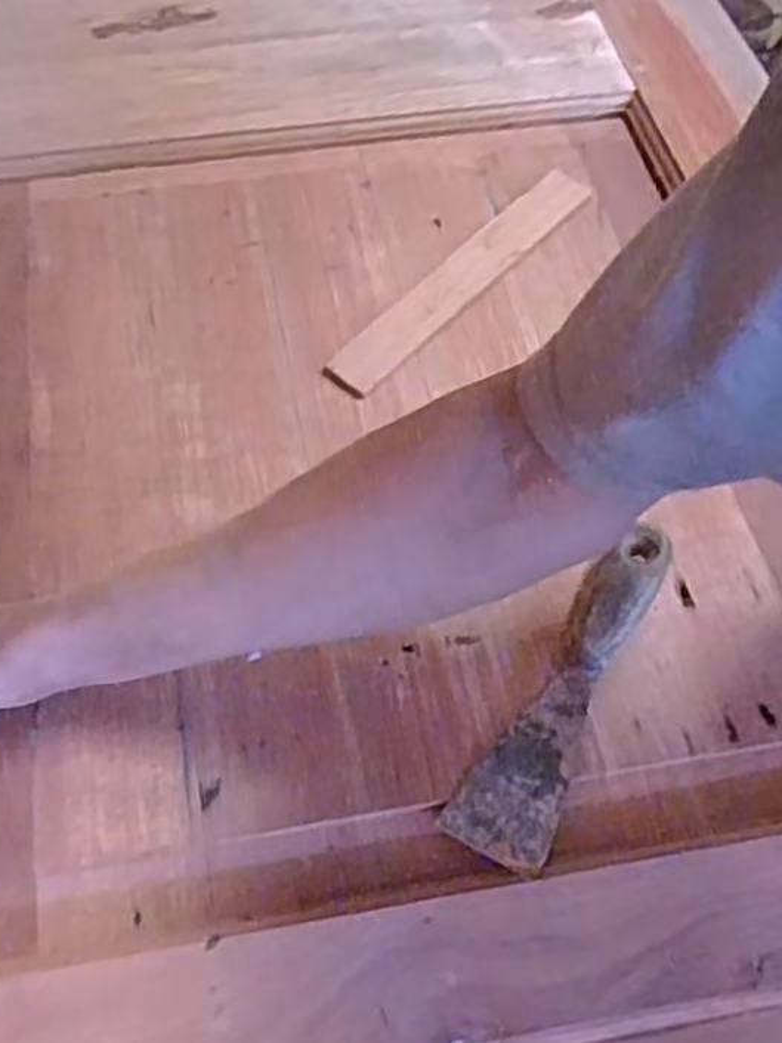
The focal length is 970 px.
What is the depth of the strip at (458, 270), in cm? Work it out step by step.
Edges: (337, 386), (574, 178)
Physical size across the view: about 19.6 cm
Apparent size = sqrt((574 - 337)^2 + (386 - 178)^2) = 315 px
Depth = focal length * physical size / apparent size = 970 * 19.6 / 315 = 60.4 cm
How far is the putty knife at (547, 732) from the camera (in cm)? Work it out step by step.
Edges: (671, 542), (480, 856)
Physical size across the view: about 17.1 cm
Apparent size = sqrt((671 - 480)^2 + (856 - 542)^2) = 368 px
Depth = focal length * physical size / apparent size = 970 * 17.1 / 368 = 45.1 cm
